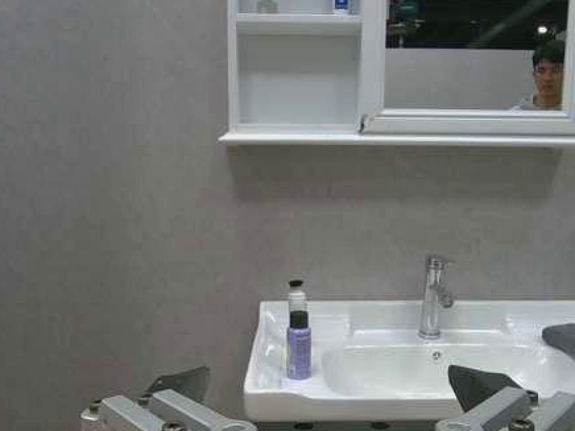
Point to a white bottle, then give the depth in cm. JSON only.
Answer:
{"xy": [297, 299], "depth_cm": 107.5}

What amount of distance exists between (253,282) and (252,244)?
9.3cm

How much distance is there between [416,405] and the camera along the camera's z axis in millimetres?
773

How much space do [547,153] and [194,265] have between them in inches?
34.61

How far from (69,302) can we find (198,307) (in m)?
0.311

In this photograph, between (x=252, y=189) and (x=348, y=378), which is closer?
(x=348, y=378)

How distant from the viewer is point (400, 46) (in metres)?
1.119

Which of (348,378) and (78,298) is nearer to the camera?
(348,378)

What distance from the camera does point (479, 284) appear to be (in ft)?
4.080

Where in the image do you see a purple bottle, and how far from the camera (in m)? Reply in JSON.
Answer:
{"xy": [298, 347], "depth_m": 0.919}

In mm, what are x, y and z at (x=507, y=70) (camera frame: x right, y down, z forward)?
(472, -311, 1127)

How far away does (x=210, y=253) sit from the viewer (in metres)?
1.240

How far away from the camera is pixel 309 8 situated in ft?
3.879

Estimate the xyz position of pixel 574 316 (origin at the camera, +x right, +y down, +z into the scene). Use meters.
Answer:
(0.688, 0.243, 1.205)

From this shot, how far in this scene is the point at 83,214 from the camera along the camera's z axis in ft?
4.052

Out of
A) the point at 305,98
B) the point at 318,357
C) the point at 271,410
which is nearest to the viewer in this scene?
the point at 271,410

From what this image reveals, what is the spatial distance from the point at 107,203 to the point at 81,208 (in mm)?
64

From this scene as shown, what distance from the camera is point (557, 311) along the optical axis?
1.213 metres

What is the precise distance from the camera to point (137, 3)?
120.0 cm
